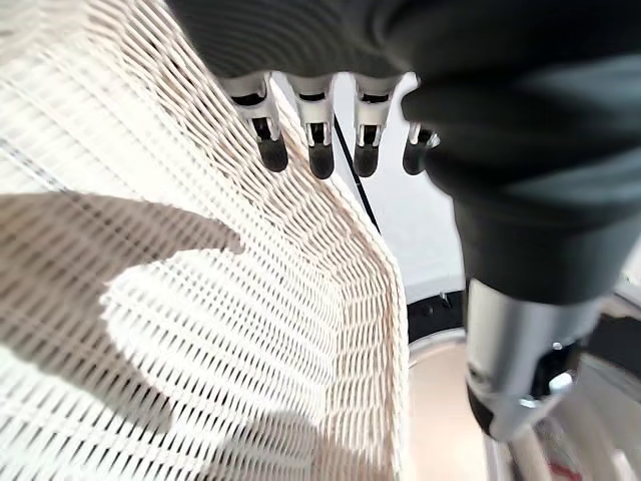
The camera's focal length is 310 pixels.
the surface at (148, 140) camera depth ... 0.20 metres.
the surface at (92, 149) vs the surface at (219, 193) closest ... The surface at (92, 149).
estimated depth of the surface at (232, 162) ... 0.24 metres.
proximity winner the surface at (367, 396) vs the surface at (233, 462) ... The surface at (233, 462).
Distance (the surface at (232, 162), the surface at (233, 462)) ... 0.20 metres.
camera range to the surface at (576, 323) ... 0.06 metres.
distance the surface at (148, 140) to the surface at (576, 323) ... 0.23 metres.
